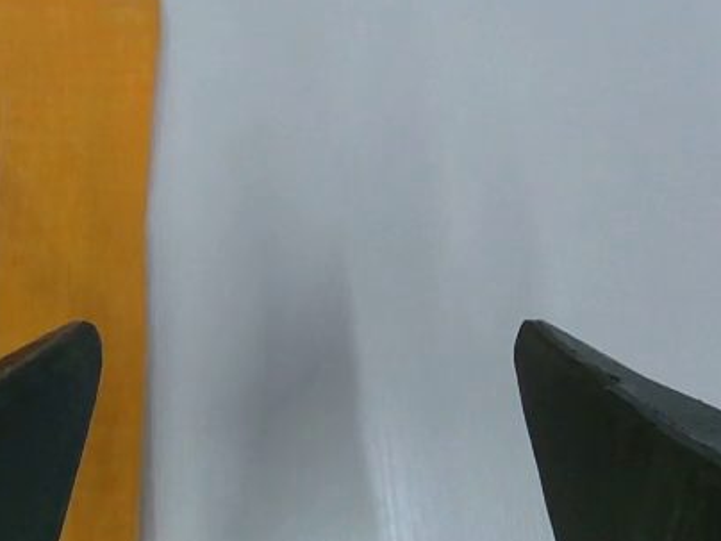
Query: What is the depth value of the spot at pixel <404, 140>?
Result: 25.6 centimetres.
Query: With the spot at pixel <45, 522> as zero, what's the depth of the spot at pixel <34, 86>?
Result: It's 10.7 centimetres farther away.
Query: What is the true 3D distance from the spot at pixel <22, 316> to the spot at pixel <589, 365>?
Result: Straight line: 16.7 centimetres.
